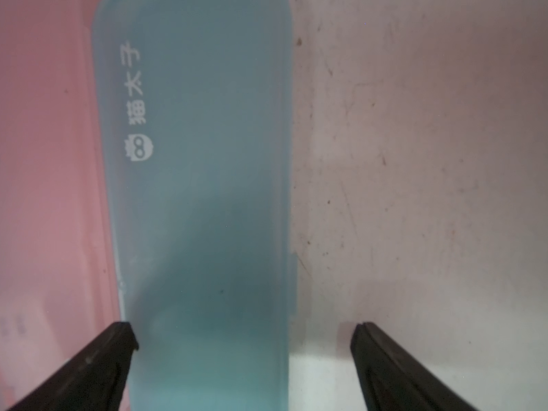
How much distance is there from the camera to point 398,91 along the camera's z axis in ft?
0.328

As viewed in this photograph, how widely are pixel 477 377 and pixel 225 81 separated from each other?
6.85 inches

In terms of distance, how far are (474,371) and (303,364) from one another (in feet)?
0.267

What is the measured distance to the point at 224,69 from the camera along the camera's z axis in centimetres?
9.2

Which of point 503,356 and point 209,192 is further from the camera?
point 503,356

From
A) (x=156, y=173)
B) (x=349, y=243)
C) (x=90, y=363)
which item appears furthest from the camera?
(x=349, y=243)

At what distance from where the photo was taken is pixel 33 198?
0.098 m

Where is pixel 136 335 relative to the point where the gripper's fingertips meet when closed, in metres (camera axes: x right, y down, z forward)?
(-0.053, 0.004, 0.004)

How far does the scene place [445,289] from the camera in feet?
0.375

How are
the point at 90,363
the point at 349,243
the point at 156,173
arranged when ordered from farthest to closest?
the point at 349,243 > the point at 156,173 > the point at 90,363

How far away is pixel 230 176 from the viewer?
0.093 metres

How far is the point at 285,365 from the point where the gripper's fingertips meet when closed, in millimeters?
37

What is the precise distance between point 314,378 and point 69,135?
161mm

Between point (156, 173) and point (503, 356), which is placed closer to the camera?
point (156, 173)

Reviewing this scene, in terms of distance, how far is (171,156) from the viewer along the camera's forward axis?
0.089 m

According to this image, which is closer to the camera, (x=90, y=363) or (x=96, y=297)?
(x=90, y=363)

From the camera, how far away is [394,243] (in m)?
0.110

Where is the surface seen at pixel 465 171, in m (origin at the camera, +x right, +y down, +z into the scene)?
(0.080, -0.013, 0.106)

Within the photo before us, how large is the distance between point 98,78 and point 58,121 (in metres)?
0.027

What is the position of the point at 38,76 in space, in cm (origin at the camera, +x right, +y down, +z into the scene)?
(-10.3, -5.2, 9.0)

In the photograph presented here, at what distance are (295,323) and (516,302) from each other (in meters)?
0.100

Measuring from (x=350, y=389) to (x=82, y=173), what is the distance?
6.48 inches

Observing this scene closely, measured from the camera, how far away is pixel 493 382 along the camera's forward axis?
0.123 meters

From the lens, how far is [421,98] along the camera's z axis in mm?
101

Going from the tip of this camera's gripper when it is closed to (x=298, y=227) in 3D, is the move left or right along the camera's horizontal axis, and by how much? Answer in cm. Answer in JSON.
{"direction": "right", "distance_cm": 2.0}

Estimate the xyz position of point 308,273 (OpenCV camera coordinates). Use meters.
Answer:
(0.016, 0.030, 0.112)

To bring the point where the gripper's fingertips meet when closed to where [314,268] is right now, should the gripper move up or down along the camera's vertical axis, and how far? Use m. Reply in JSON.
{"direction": "up", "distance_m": 0.023}
